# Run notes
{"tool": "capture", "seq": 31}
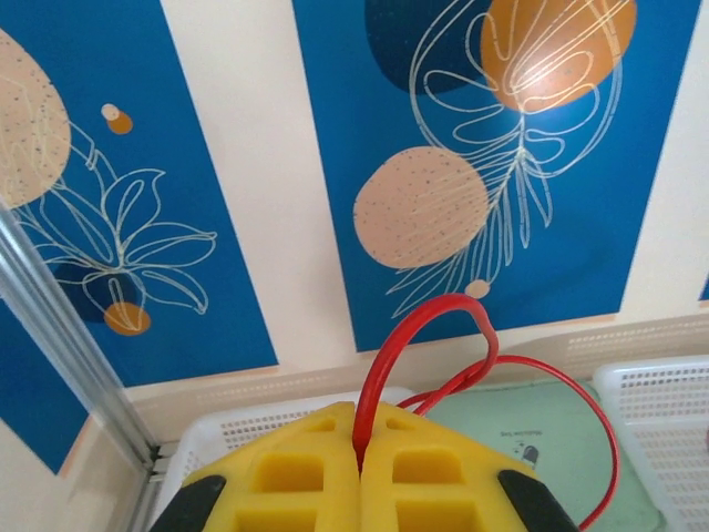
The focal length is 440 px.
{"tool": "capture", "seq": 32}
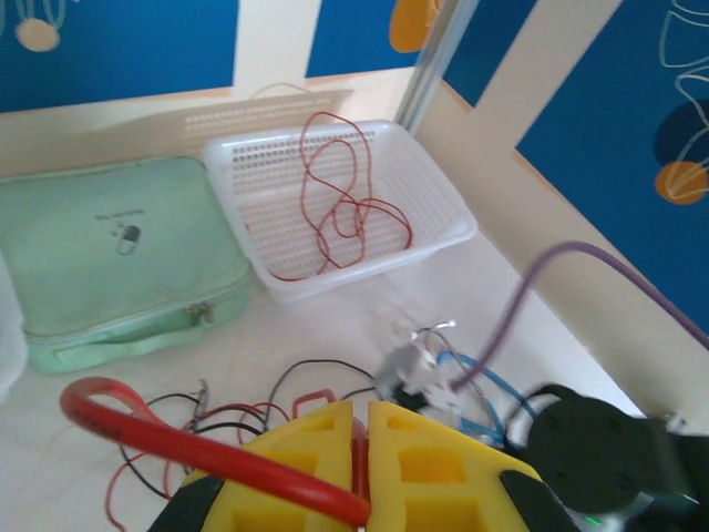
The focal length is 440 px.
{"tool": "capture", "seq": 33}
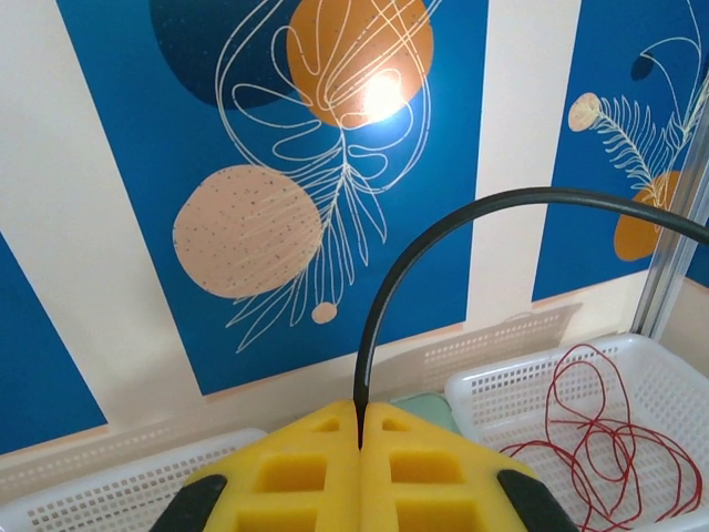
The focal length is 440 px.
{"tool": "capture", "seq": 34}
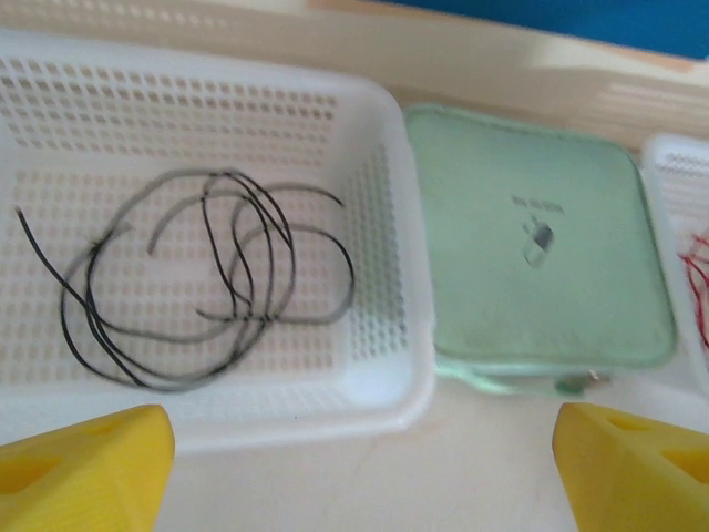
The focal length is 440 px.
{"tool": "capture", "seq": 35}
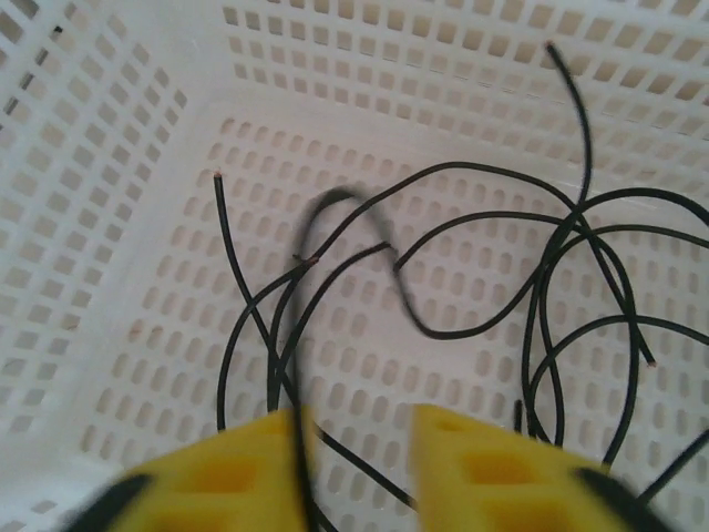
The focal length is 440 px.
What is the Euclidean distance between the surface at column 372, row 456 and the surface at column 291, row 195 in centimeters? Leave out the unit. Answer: 12.2
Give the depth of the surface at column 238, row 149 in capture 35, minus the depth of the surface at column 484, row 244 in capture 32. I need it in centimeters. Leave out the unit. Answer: -57.7
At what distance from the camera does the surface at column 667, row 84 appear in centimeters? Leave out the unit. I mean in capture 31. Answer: 48.8
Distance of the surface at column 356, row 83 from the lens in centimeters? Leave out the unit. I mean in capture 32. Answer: 78.7
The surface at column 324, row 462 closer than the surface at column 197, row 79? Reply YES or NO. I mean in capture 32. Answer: YES.
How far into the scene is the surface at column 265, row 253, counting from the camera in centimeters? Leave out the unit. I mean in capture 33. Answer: 53.3
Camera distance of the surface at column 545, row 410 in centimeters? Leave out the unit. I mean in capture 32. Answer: 22.8
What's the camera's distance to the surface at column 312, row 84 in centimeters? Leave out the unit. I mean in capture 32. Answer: 73.0
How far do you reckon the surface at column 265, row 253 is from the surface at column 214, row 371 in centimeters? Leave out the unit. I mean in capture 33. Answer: 19.1
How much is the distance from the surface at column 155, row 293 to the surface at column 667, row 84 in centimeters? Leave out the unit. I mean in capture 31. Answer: 67.9
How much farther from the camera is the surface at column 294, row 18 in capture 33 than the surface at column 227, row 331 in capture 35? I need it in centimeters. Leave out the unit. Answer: 23.0
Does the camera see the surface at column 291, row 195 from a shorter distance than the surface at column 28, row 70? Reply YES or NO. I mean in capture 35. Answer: NO.
